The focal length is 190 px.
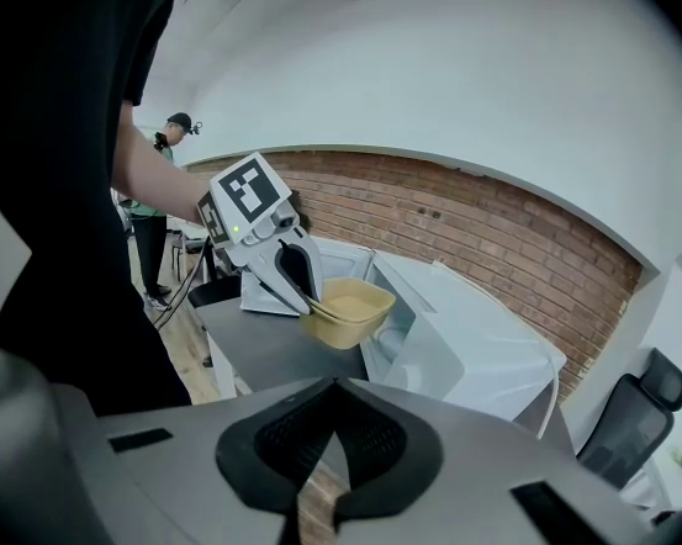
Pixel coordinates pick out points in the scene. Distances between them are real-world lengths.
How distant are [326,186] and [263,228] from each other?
104.2 centimetres

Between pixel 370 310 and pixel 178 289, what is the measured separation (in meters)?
2.21

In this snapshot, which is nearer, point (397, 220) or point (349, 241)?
point (397, 220)

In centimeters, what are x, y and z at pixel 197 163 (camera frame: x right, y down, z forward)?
(-215.5, -169.7, 222.8)

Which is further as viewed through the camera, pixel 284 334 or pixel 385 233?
pixel 385 233

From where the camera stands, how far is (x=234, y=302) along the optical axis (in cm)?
54.8

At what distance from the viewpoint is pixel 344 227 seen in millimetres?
1088

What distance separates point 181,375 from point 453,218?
176.3 centimetres

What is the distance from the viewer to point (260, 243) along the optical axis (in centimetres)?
20.9

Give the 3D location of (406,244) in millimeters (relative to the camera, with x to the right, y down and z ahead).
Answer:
(326, -141, 905)

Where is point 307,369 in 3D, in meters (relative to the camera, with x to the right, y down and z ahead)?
(-0.076, 0.220, 0.389)

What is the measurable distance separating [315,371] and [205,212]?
0.37m

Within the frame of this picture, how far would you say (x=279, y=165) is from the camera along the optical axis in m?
1.33

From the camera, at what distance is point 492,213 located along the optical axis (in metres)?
0.66

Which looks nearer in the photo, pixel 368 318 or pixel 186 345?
pixel 368 318

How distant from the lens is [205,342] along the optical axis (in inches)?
45.97

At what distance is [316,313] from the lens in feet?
0.81

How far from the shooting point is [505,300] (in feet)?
2.19

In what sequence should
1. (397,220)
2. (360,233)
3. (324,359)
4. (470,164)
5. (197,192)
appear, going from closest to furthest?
1. (197,192)
2. (324,359)
3. (470,164)
4. (397,220)
5. (360,233)

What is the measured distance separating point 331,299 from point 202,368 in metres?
1.23

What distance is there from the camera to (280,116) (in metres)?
1.09

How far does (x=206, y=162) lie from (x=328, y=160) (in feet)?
7.37

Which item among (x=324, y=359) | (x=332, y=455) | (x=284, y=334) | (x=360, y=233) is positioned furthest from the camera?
(x=360, y=233)
